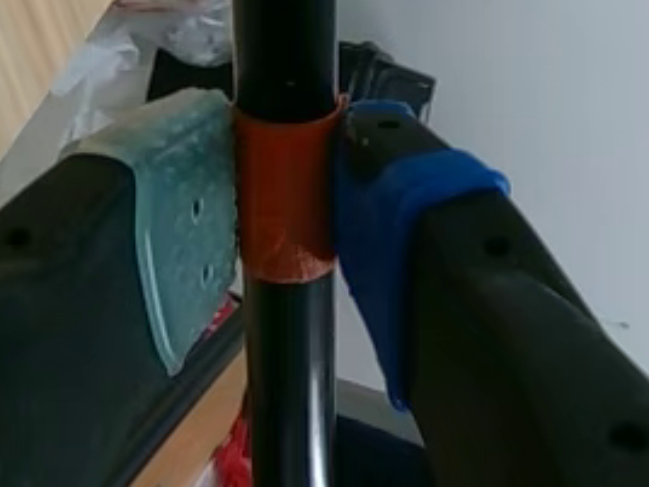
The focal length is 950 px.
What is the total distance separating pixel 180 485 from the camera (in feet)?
1.93

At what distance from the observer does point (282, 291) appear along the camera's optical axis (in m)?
0.14

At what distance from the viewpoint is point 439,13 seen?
7.214 ft

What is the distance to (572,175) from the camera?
2194mm

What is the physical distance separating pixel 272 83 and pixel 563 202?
216.9 cm

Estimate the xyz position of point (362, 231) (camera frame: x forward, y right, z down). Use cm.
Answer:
(11.9, 0.5, -0.2)

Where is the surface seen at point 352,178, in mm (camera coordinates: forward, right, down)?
(120, 4, -8)

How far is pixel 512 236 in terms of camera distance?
9.9 centimetres

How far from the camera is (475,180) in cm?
10.9

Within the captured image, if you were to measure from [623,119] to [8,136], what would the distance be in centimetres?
200.7

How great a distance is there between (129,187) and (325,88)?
31 mm

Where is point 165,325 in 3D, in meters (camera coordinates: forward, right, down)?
(0.120, -0.019, 0.010)

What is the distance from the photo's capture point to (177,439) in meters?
0.55

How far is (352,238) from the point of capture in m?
0.12

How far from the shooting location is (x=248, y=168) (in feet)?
0.42

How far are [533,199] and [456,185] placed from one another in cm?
217.8
